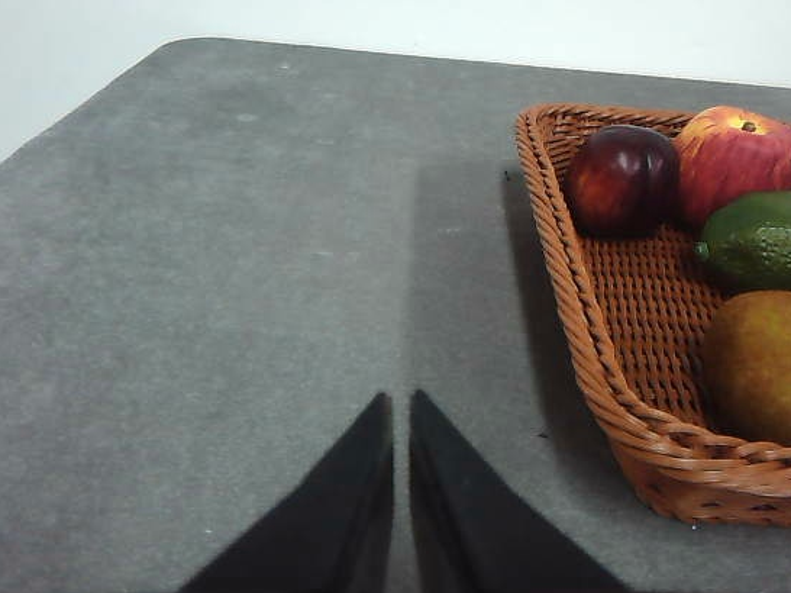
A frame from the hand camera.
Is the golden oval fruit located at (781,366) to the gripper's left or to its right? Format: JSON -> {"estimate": "right"}
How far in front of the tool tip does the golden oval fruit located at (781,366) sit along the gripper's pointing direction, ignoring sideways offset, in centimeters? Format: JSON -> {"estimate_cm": 11.1}
